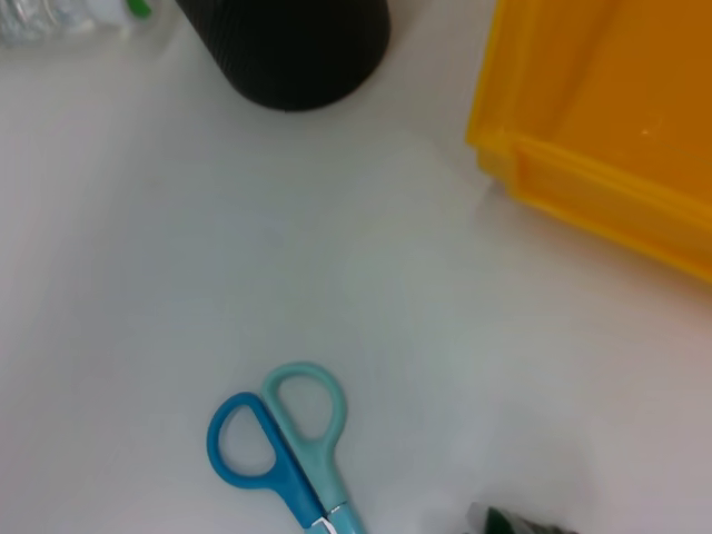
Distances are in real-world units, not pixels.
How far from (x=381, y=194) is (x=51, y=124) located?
0.161 meters

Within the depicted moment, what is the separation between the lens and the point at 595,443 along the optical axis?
0.234 metres

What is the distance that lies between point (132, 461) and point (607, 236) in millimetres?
195

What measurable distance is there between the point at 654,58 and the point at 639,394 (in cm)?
13.4

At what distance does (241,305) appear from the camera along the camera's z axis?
273mm

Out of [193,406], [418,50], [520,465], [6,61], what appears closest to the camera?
[520,465]

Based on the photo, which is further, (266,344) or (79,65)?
(79,65)

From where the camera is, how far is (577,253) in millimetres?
255

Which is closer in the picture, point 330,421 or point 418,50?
point 330,421

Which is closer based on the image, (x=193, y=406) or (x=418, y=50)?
(x=193, y=406)

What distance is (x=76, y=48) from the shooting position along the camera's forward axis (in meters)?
0.328

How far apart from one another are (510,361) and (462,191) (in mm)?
70

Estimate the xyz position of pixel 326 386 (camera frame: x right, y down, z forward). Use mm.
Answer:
(-14, 45, 255)

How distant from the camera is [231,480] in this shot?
0.245 metres

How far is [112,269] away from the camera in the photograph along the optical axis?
28.8 cm

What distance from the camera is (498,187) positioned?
0.882 ft

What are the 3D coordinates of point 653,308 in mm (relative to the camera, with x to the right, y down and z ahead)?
(104, 14, 245)

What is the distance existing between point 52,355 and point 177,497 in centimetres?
8.1

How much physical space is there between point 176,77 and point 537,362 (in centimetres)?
20.4

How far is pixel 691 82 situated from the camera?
0.873ft

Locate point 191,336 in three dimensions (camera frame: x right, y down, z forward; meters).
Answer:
(-0.069, 0.027, 0.272)

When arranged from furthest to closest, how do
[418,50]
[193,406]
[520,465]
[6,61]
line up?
1. [6,61]
2. [418,50]
3. [193,406]
4. [520,465]

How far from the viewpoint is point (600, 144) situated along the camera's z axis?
0.871ft
